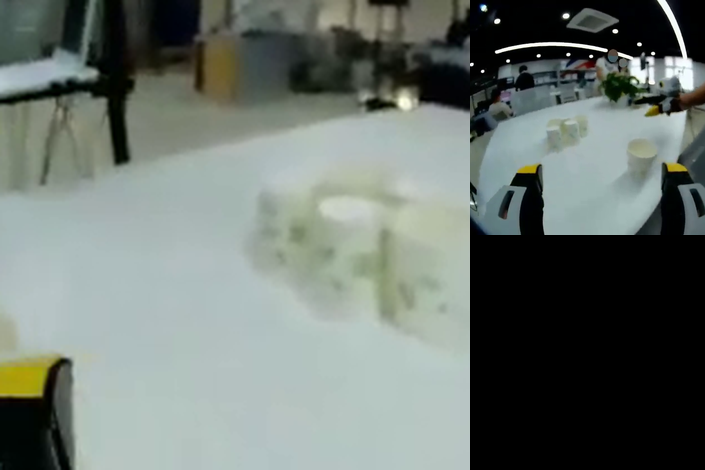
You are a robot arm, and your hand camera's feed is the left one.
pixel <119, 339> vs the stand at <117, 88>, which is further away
the stand at <117, 88>
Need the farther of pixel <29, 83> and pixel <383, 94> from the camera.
pixel <383, 94>
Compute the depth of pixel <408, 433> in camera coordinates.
roughly 9.8 in
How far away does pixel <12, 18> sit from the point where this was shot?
roughly 210.9 in
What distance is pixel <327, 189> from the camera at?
roughly 15.5 in
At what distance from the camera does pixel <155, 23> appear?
roughly 215.3 in
